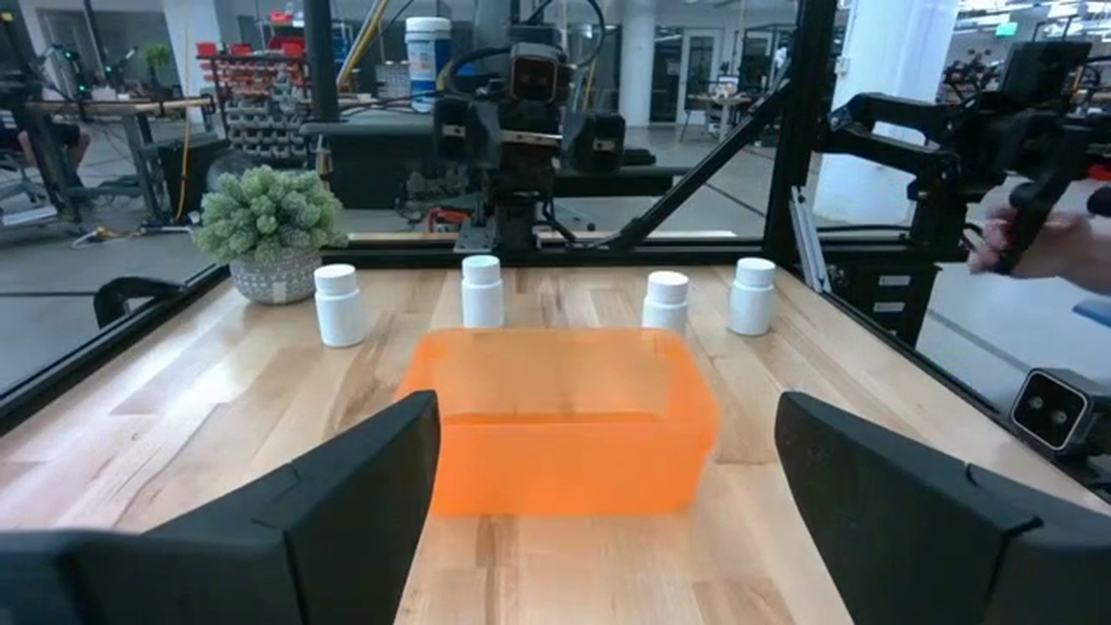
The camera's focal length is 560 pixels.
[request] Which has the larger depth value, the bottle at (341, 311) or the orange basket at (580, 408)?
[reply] The bottle
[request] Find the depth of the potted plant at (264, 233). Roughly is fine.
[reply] 24 inches
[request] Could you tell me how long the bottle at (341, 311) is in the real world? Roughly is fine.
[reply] 3 inches
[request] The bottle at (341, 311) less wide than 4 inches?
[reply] Yes
